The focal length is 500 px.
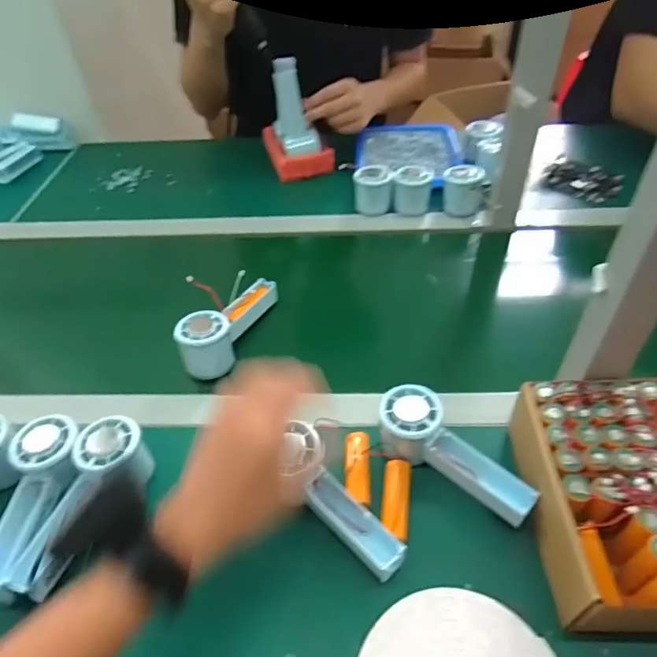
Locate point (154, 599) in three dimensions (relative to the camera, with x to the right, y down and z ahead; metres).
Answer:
(-0.110, 0.172, 0.315)

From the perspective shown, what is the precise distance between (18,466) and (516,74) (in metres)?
0.69

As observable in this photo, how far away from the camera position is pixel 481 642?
0.35 m

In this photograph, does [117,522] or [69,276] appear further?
[69,276]

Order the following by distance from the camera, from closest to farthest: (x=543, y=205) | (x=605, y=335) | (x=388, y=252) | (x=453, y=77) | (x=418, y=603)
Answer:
(x=418, y=603), (x=605, y=335), (x=543, y=205), (x=388, y=252), (x=453, y=77)

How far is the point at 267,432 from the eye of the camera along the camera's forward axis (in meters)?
0.35

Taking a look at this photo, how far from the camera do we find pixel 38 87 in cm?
130.8

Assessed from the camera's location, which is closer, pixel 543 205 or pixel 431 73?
pixel 543 205

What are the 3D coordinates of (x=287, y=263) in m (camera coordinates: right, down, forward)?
(-0.088, -0.141, 1.077)

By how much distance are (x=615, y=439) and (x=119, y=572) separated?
1.253ft

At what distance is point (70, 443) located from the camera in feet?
1.48

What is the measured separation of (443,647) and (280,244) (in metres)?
0.83

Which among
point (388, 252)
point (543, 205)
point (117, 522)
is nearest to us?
point (117, 522)

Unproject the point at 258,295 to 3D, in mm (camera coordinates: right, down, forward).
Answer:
(-87, -42, 619)

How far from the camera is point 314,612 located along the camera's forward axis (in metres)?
0.39

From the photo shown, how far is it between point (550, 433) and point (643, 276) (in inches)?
5.56

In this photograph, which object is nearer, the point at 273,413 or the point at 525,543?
the point at 273,413

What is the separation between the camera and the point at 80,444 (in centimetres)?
44.9

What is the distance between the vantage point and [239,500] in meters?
0.34

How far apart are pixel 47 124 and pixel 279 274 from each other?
1.823 ft

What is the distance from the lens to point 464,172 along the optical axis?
748 millimetres

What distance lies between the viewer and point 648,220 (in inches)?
13.61

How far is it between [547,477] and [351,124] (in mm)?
655
